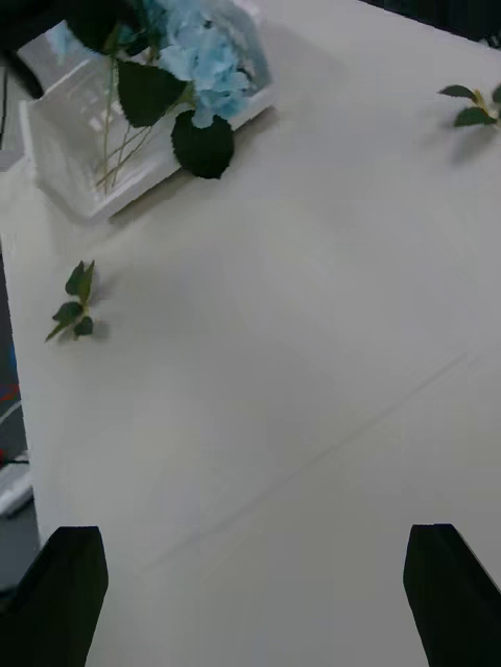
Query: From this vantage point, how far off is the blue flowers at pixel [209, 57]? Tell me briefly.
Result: It's roughly 0.492 m from the lens.
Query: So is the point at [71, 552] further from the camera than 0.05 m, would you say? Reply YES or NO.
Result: YES
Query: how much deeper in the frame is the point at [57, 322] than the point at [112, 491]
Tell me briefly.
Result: Approximately 0.158 m.
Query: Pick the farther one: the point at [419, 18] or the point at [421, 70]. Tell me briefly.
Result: The more distant is the point at [419, 18].
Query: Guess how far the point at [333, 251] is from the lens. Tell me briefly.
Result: Depth: 0.434 m.
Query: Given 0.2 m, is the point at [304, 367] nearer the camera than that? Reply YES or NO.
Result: NO
